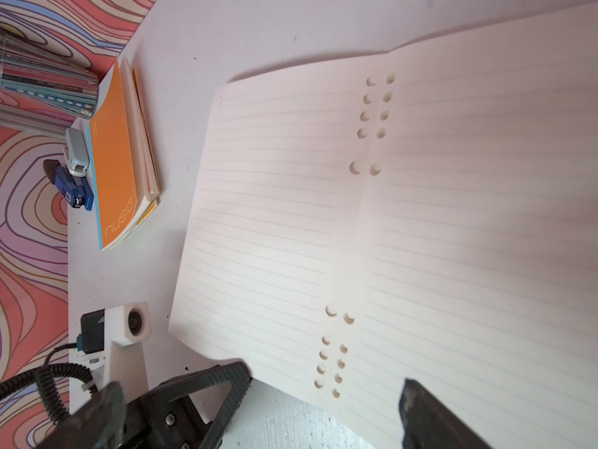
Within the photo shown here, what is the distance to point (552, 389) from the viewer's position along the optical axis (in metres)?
0.131

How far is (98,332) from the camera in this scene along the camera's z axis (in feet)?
0.708

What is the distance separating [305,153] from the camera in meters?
0.210

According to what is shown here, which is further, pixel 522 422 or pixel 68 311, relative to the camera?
pixel 68 311

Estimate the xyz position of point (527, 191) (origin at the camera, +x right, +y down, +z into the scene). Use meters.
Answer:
(0.100, -0.013, 0.140)

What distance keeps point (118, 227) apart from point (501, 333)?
413 mm

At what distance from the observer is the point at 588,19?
0.438 feet

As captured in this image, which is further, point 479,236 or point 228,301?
point 228,301

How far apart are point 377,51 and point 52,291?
0.821 metres

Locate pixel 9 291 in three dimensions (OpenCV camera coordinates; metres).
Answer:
(-0.654, 0.140, 0.559)

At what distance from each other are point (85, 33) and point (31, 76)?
0.115 m

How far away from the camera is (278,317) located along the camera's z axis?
0.712ft

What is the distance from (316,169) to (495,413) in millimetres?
155

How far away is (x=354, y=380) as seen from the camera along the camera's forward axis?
0.180m

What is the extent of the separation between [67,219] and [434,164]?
0.778 metres

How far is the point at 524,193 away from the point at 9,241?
2.880 feet

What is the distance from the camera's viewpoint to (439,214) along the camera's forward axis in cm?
15.9

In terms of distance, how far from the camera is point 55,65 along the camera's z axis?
0.463m

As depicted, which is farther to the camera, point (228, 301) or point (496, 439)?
point (228, 301)

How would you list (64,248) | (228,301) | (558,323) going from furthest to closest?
(64,248) → (228,301) → (558,323)

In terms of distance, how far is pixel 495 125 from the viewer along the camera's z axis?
0.148m

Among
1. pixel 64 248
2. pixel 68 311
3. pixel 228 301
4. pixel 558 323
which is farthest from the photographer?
pixel 64 248

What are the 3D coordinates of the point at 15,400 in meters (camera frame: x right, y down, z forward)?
(-0.625, 0.360, 0.538)
